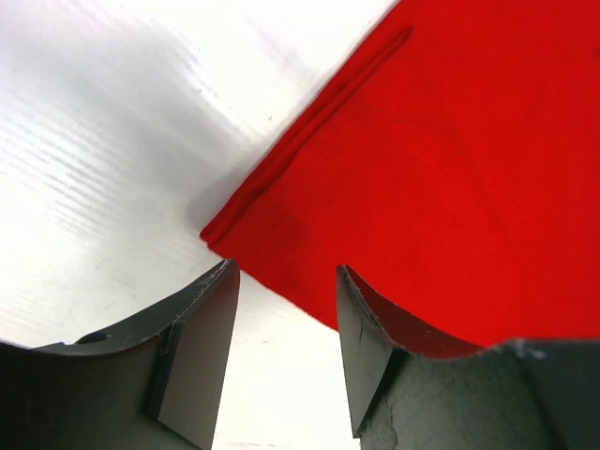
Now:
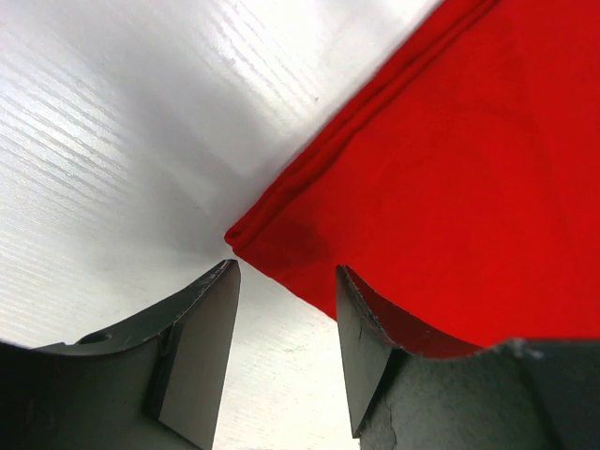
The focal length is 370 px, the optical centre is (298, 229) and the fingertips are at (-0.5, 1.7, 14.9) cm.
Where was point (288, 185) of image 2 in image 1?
[251, 188]
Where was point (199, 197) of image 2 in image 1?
[176, 201]
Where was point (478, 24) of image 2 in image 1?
[395, 55]
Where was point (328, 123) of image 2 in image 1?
[281, 136]
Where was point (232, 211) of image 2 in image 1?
[206, 212]
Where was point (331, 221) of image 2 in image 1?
[291, 218]
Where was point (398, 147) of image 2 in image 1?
[342, 154]
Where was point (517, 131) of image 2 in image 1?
[442, 139]
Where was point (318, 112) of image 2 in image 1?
[272, 128]
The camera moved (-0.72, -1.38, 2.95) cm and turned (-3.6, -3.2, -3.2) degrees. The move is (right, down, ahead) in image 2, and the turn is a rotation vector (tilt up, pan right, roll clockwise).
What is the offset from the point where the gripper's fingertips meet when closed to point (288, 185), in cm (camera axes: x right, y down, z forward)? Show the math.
In image 1: (251, 188)
Lens distortion: small
With the camera's turn undone = (251, 188) rotated by (3.6, 3.2, 3.2) degrees = (275, 163)
Shift in y = 163 - 185 = -22 px
Pixels from centre = 163 - 229 = -66 px
Depth = (focal length * move down - pixels from centre * move ahead) / shift = (370 * (-1.38) - (-66) * 2.95) / (-22) = (-510.6 - (-194.7)) / (-22) = -315.9 / (-22) = 14.4 cm
Right of the camera = (x - centre x) * depth / focal length = (288 - 298) * 14.4 / 370 = -0.4 cm
Down from the camera = (y - centre y) * depth / focal length = (185 - 229) * 14.4 / 370 = -1.7 cm
From the fingertips = (right, down, depth) - fingertips = (-0.4, -1.7, 14.4) - (-0.5, 1.7, 14.9) = (0.1, -3.4, -0.5) cm
Between the fingers? no
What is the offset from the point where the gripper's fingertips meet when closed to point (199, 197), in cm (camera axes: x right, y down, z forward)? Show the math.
In image 1: (176, 201)
Lens distortion: small
With the camera's turn undone = (176, 201) rotated by (3.6, 3.2, 3.2) degrees = (200, 172)
Shift in y = 172 - 197 = -25 px
Pixels from centre = 172 - 229 = -57 px
Depth = (focal length * move down - pixels from centre * move ahead) / shift = (370 * (-1.38) - (-57) * 2.95) / (-25) = (-510.6 - (-168.15)) / (-25) = -342.45 / (-25) = 13.7 cm
Right of the camera = (x - centre x) * depth / focal length = (199 - 298) * 13.7 / 370 = -3.7 cm
Down from the camera = (y - centre y) * depth / focal length = (197 - 229) * 13.7 / 370 = -1.2 cm
From the fingertips = (right, down, depth) - fingertips = (-3.7, -1.2, 13.7) - (-0.5, 1.7, 14.9) = (-3.2, -2.9, -1.2) cm
Between the fingers? no
